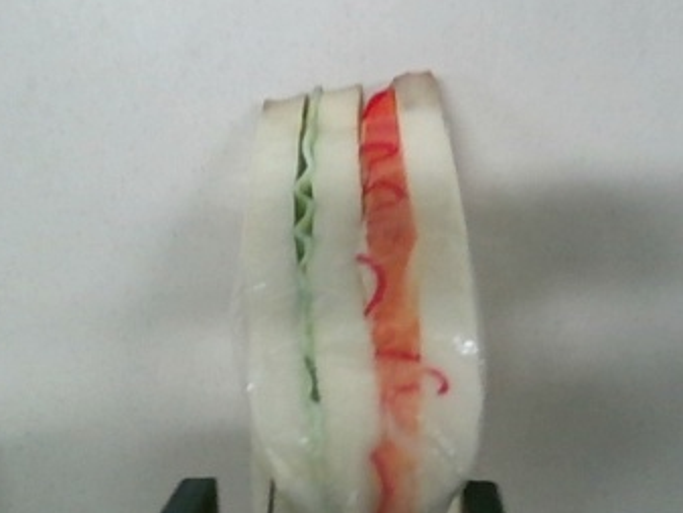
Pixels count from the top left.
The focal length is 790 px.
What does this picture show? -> A clear-wrapped sandwich of white bread with green and orange-red filling lies on a pale surface, with two dark gripper tips at the bottom edge.
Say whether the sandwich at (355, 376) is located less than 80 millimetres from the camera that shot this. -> No.
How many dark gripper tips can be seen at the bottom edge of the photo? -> Two
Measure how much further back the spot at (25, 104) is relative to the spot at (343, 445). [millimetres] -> ~70 millimetres.
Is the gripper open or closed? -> Open
